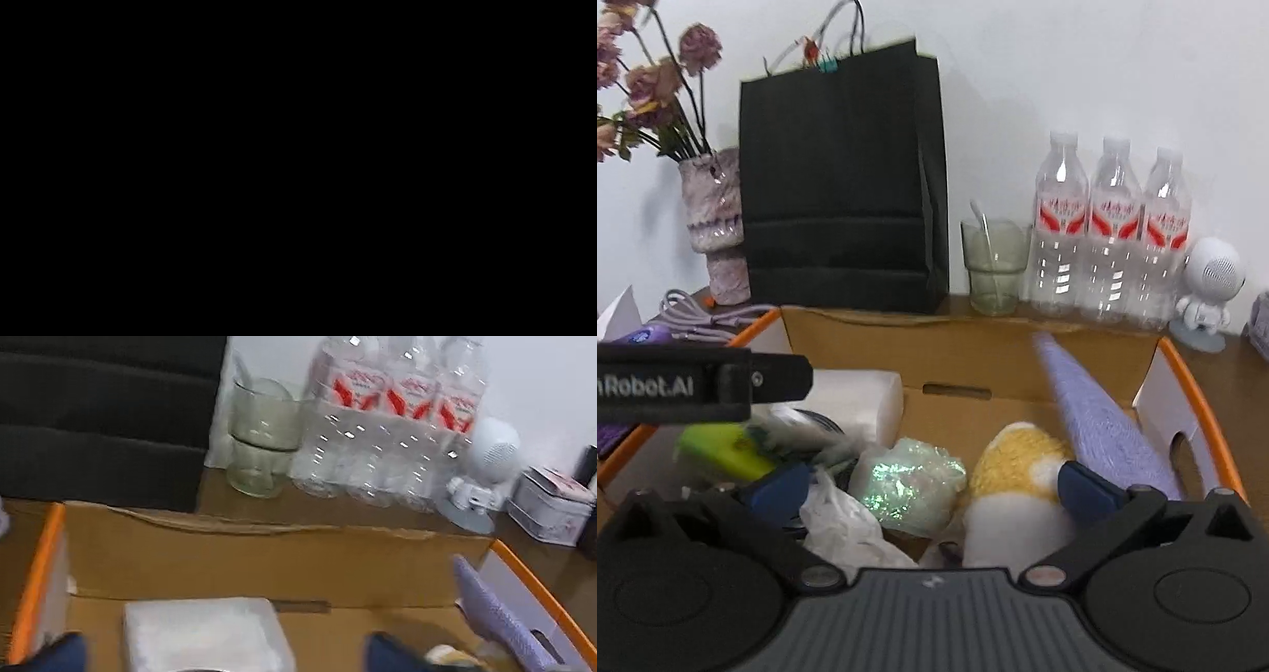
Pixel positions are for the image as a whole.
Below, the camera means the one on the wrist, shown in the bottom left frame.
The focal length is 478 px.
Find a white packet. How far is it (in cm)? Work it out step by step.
Location: (207, 635)
Edge pixels: (124, 645), (287, 642)
Span in pixels = sqrt((287 - 124)^2 + (645 - 642)^2) = 163 px
Real span: about 8.7 cm
Depth = focal length * real span / span in pixels = 478 * 8.7 / 163 = 25.5 cm
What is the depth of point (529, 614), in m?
0.298
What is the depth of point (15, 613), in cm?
28.3
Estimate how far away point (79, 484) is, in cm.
40.6
